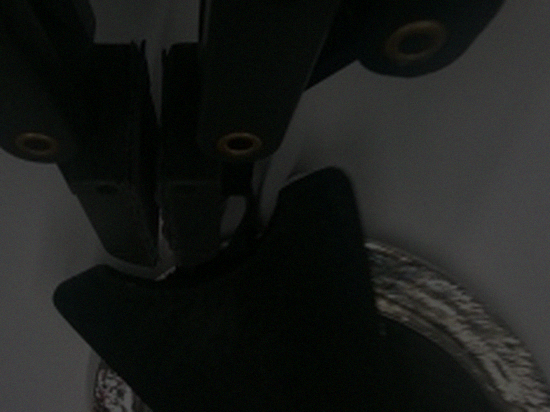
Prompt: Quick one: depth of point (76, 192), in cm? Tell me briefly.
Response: Maybe 7.9 centimeters.

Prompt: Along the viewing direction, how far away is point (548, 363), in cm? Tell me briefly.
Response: Maybe 14.8 centimeters.

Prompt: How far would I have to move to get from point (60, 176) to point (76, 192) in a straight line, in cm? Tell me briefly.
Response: Looks like 3.6 centimeters.

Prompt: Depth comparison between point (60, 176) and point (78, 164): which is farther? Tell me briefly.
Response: Point (60, 176), it's more distant.

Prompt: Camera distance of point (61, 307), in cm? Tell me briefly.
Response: I'd say 10.5 centimeters.

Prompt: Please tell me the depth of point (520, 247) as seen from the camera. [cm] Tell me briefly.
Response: It's about 13.2 centimeters away.

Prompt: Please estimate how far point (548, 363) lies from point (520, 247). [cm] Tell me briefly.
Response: 3.9 centimeters

